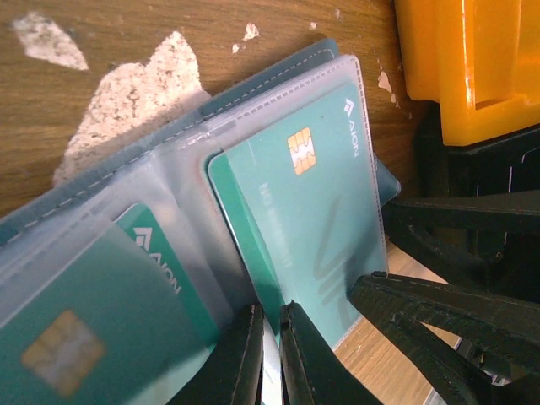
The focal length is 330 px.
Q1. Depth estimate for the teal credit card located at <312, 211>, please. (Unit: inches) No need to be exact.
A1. 4 in

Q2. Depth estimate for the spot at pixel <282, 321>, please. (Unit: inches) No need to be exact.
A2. 4 in

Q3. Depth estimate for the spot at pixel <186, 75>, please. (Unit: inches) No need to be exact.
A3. 3 in

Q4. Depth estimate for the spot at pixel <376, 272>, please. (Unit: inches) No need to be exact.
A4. 5 in

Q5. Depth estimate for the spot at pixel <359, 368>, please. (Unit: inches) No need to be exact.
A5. 7 in

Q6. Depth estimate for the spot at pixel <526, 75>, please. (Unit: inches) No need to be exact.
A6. 5 in

